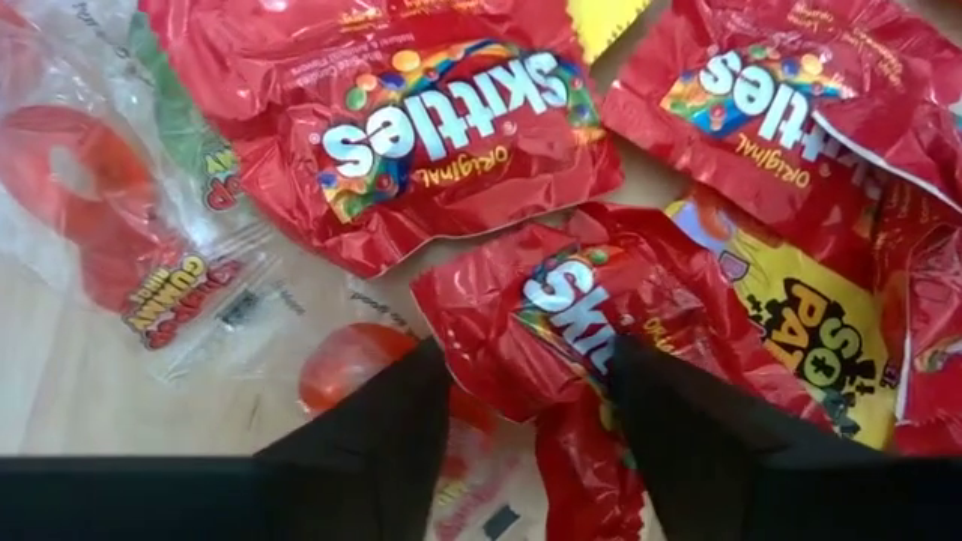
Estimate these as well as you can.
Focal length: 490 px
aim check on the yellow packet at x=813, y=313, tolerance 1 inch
No.

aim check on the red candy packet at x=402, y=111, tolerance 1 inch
No.

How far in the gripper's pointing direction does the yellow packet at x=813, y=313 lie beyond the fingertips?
It's 0.2 inches.

